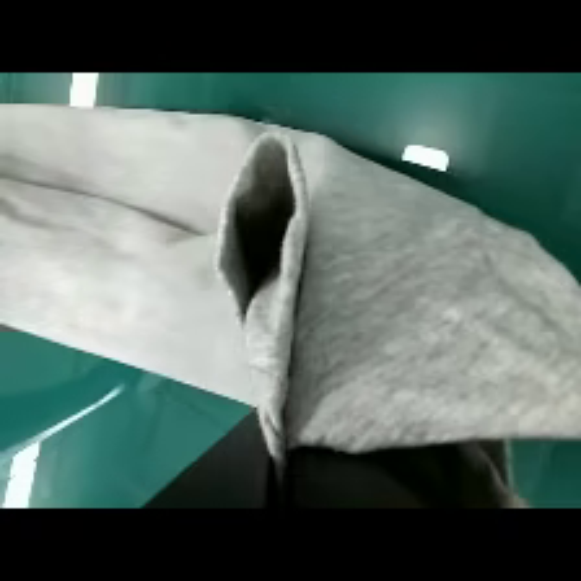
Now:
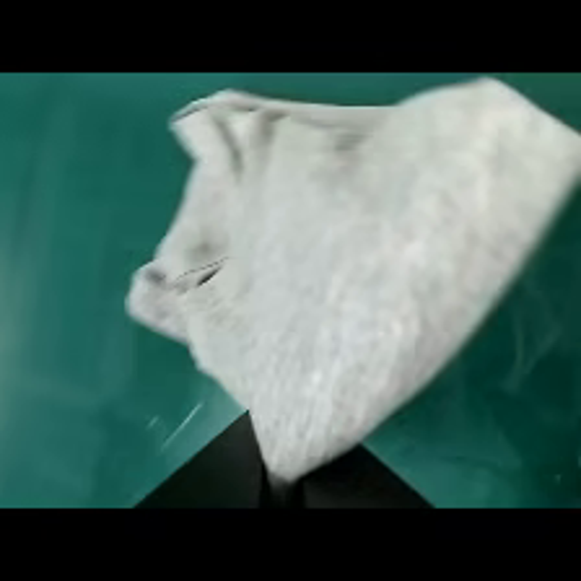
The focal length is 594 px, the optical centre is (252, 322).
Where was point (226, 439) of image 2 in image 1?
on the gripper
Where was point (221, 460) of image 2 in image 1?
on the gripper
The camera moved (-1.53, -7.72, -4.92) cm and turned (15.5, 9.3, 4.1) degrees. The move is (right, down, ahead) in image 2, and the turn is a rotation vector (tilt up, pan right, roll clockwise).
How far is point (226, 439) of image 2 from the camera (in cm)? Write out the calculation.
Match in image 1: it moves with the camera, so can't triangulate
Estimated depth ≈ 13.5 cm
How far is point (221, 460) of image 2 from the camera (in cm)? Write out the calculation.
Match in image 1: it moves with the camera, so can't triangulate
Estimated depth ≈ 12.4 cm
